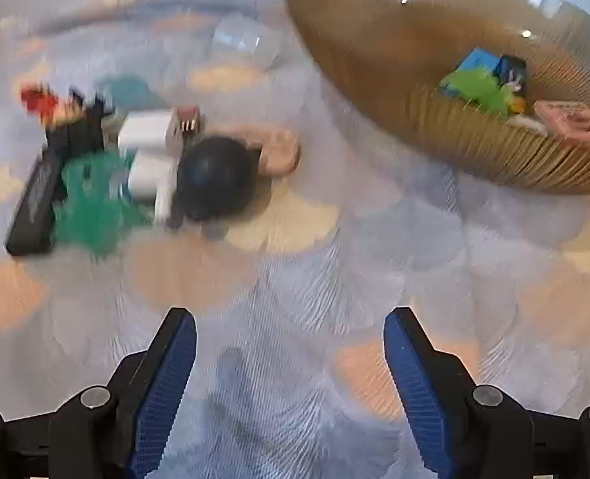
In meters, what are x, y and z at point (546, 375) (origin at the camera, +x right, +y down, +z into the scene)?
(0.102, 0.057, 0.137)

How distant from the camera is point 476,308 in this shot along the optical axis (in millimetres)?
159

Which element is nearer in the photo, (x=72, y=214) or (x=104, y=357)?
(x=104, y=357)

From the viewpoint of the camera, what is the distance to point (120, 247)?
18.2 cm

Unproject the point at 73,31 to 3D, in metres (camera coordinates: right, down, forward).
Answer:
(-0.219, -0.202, 0.320)

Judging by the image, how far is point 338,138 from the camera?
0.227 metres

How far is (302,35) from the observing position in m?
0.179

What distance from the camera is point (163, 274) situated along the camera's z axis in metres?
0.172

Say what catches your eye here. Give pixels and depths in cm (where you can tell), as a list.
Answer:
- red toy [41, 97]: 18.9 cm
- long black box [34, 207]: 18.4 cm
- clear cup [245, 45]
- amber ribbed glass bowl [580, 153]
- blue box [476, 61]
- dark ball [216, 176]: 17.3 cm

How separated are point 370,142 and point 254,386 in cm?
15.0

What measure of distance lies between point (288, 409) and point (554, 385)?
0.108 metres

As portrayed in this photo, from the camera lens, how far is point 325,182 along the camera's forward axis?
20.5 cm

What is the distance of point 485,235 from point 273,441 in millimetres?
134

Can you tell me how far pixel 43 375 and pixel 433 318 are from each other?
16.2 centimetres

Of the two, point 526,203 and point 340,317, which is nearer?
point 340,317

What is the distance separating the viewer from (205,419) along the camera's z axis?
133 millimetres

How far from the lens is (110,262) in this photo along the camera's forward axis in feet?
0.577
